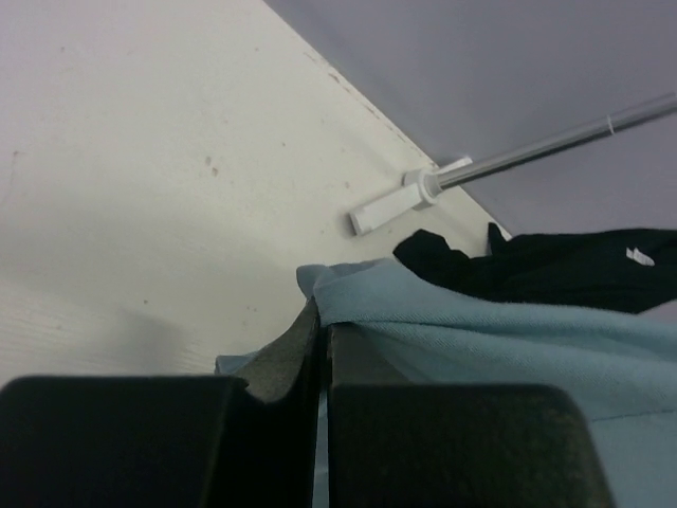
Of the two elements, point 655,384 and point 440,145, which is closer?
point 655,384

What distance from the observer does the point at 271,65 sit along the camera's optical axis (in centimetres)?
46.0

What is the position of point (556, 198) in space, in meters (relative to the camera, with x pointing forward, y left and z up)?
(0.807, -0.417, 0.116)

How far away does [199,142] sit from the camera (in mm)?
367

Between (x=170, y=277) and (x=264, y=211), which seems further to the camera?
(x=264, y=211)

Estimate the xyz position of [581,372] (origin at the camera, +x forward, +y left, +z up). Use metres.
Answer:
(0.137, -0.079, -0.039)

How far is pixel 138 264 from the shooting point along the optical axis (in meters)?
0.302

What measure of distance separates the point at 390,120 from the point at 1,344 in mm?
559

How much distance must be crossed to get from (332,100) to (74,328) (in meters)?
0.395

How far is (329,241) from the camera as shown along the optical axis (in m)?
0.459

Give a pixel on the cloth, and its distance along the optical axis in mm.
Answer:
[498, 339], 133 mm

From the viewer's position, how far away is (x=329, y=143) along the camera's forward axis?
0.502 metres

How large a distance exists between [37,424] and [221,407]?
0.045 ft

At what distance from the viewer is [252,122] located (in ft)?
1.375

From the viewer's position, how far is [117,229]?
0.978ft

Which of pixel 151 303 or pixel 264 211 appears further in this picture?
pixel 264 211

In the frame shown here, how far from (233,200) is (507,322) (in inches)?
11.71

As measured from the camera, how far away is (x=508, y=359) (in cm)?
13.1
